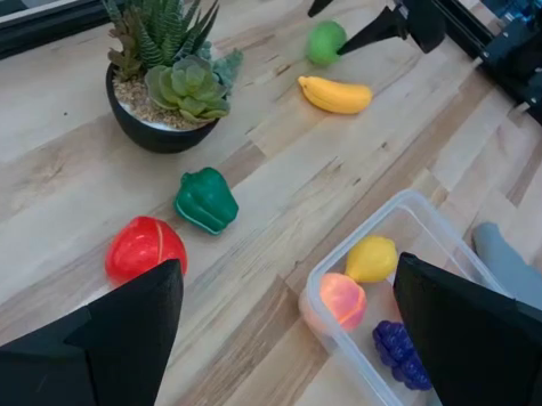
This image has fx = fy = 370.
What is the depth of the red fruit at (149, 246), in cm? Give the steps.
Real size ~ 5.4 cm
Edges: (106, 255), (181, 241)
Size in the image = sqrt((181 - 106)**2 + (255 - 241)**2) = 76 px
Depth = focal length * real size / size in the image = 370 * 5.4 / 76 = 26.3 cm
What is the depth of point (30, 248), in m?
0.282
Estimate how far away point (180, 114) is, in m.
0.303
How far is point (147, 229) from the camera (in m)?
0.273
